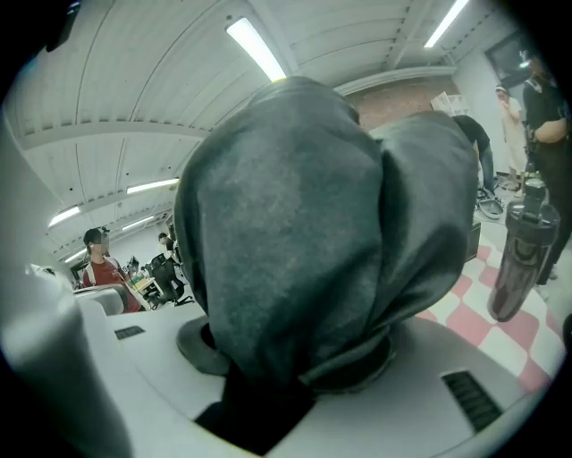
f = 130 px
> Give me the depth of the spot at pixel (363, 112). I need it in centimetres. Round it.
206 cm.
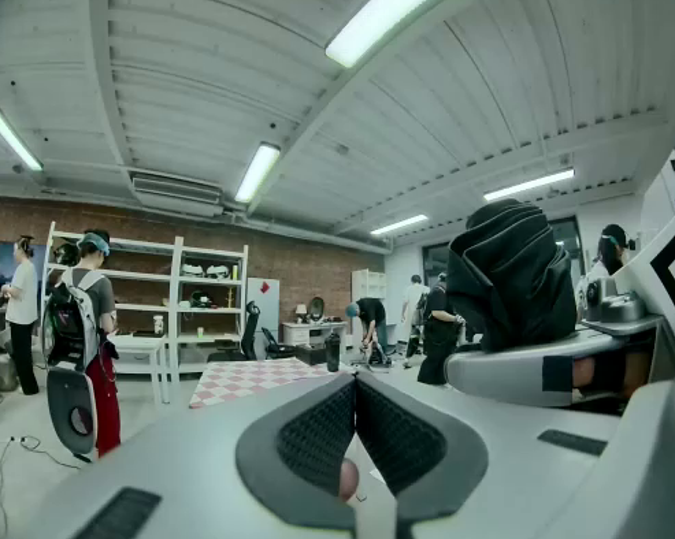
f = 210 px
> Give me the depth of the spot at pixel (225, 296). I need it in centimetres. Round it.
350 cm.
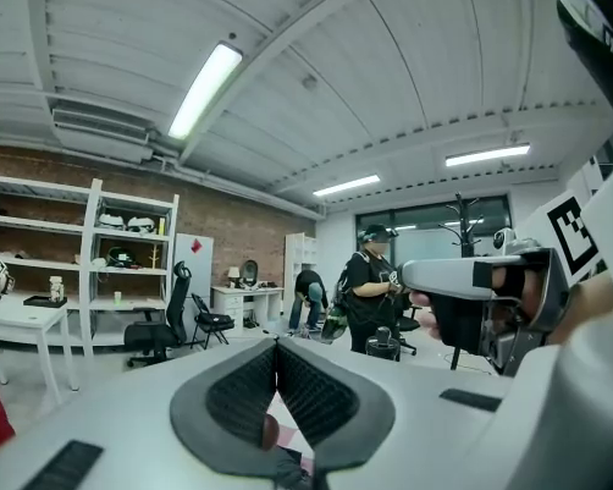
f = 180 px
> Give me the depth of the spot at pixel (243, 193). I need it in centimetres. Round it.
326 cm.
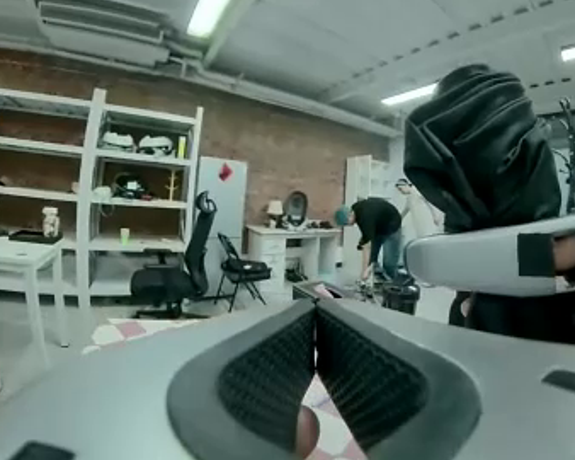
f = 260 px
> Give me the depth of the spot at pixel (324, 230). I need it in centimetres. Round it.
363 cm.
